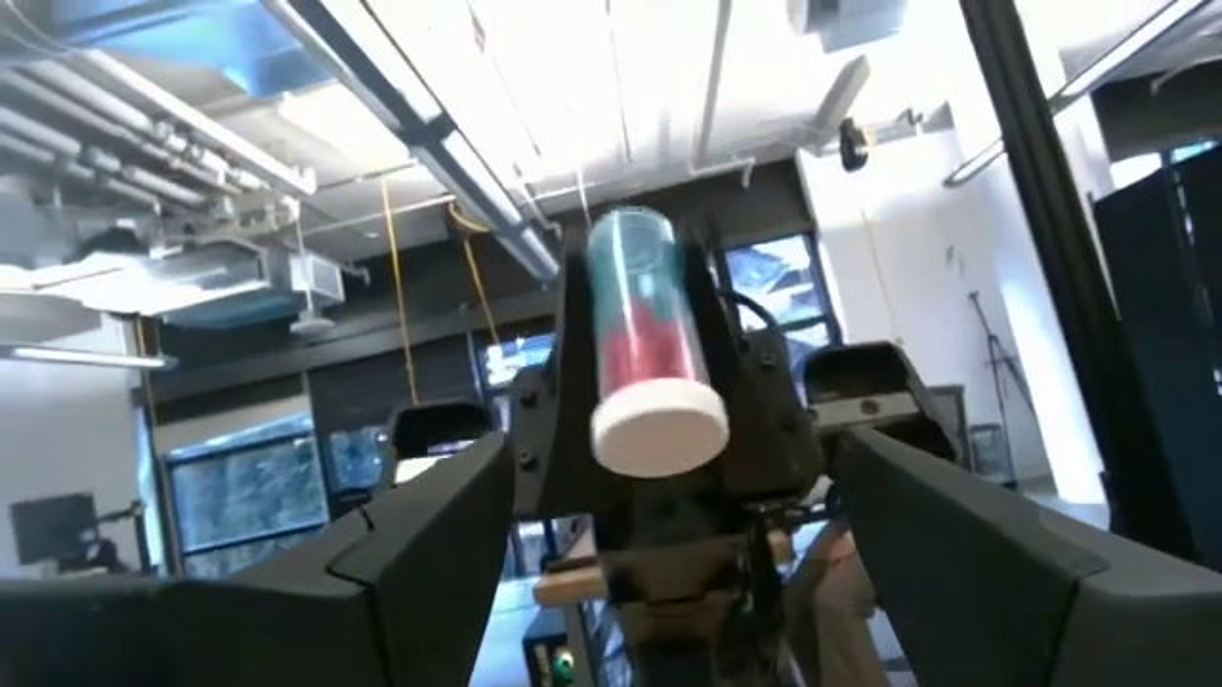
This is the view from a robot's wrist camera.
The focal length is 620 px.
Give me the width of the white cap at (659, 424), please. Around 3 cm across.
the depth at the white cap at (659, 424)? About 12 cm.
